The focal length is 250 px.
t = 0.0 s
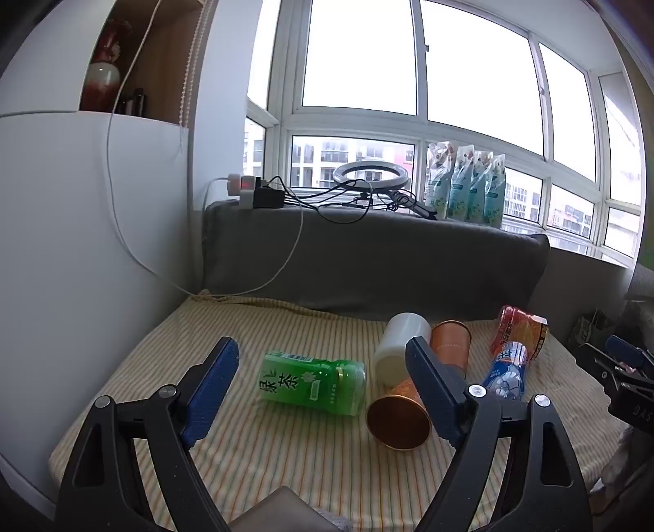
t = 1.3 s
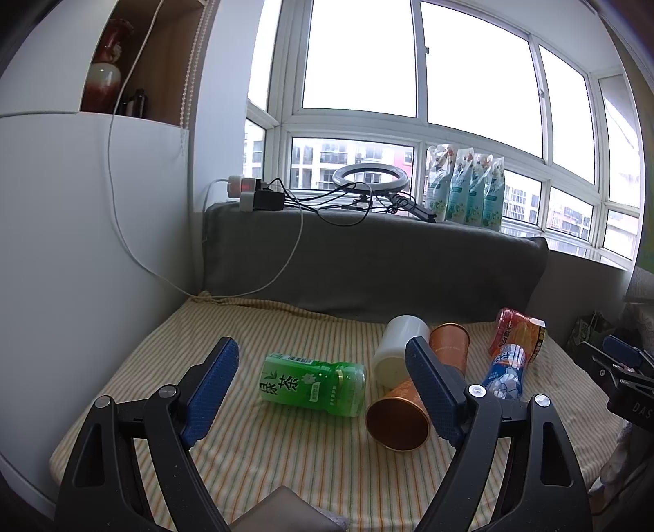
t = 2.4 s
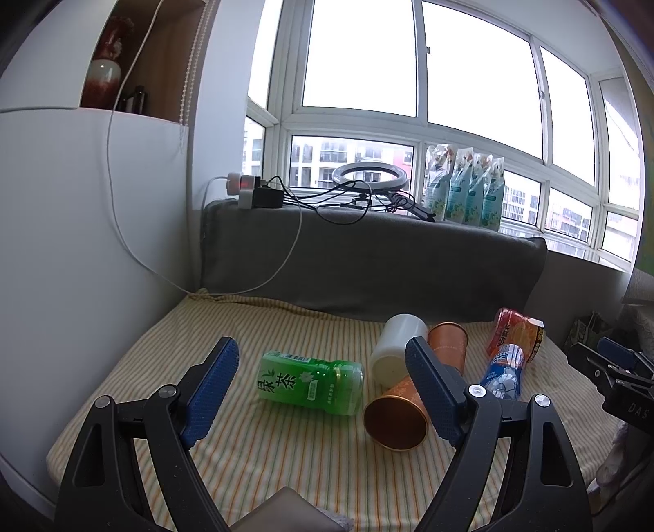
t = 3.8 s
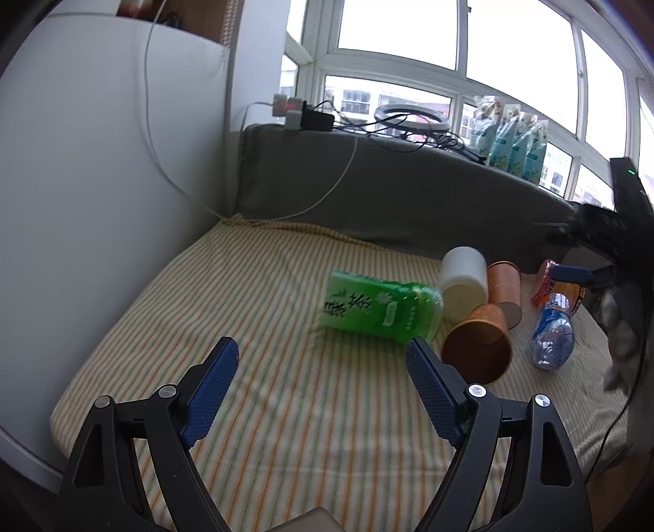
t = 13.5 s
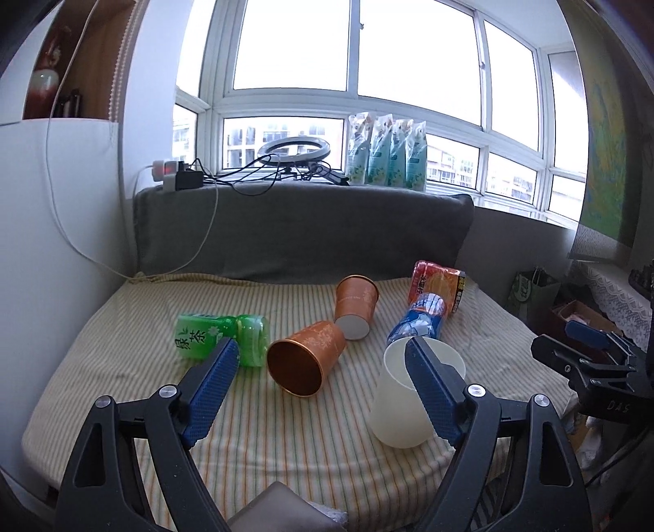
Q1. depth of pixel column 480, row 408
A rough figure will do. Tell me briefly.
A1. About 6 centimeters.

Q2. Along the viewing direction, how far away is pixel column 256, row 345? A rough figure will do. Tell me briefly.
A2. 27 centimeters, roughly.

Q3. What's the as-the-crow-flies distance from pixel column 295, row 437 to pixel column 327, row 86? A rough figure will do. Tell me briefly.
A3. Roughly 138 centimeters.

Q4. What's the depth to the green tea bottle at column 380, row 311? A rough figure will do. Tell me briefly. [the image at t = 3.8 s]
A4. Approximately 23 centimeters.

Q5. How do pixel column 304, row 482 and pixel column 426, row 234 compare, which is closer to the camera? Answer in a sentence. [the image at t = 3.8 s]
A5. Pixel column 304, row 482 is in front.

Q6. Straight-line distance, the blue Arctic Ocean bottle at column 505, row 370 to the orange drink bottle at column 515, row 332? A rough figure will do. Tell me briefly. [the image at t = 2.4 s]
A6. 12 centimeters

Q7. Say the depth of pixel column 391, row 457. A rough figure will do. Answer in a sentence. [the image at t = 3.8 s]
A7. That's 14 centimeters.

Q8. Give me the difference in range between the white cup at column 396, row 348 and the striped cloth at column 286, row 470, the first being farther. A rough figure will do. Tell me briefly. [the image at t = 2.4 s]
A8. 11 centimeters farther.

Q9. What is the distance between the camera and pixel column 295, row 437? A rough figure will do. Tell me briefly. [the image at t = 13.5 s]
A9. About 21 centimeters from the camera.

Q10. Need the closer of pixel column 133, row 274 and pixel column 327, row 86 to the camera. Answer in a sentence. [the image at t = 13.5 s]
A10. Pixel column 133, row 274 is nearer the lens.

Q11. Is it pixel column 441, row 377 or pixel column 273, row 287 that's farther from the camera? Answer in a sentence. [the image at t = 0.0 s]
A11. Pixel column 273, row 287 sits farther back.

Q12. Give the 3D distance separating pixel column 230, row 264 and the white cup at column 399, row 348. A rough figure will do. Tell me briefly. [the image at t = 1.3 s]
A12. Around 39 centimeters, point to point.

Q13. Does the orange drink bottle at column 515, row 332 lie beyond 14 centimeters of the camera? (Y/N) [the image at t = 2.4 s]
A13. Y.

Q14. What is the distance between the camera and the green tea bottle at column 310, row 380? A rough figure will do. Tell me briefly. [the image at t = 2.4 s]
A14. Roughly 25 centimeters from the viewpoint.

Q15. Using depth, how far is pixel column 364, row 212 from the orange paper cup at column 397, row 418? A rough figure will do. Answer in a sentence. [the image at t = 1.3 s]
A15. I get 39 centimeters.

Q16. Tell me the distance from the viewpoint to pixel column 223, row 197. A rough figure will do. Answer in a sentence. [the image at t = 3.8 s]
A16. I'd estimate 52 centimeters.

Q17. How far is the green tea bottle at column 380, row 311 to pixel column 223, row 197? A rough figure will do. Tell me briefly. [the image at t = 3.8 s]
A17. Around 45 centimeters, point to point.

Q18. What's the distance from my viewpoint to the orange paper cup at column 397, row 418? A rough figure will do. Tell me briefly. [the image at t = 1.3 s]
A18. Estimated at 24 centimeters.

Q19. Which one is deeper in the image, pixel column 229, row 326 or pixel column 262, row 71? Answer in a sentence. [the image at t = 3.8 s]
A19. The more distant is pixel column 262, row 71.

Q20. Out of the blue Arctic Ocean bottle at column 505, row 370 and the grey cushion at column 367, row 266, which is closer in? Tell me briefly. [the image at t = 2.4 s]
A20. The blue Arctic Ocean bottle, I think.

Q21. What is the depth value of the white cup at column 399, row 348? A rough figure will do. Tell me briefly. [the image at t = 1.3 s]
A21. Looks like 29 centimeters.

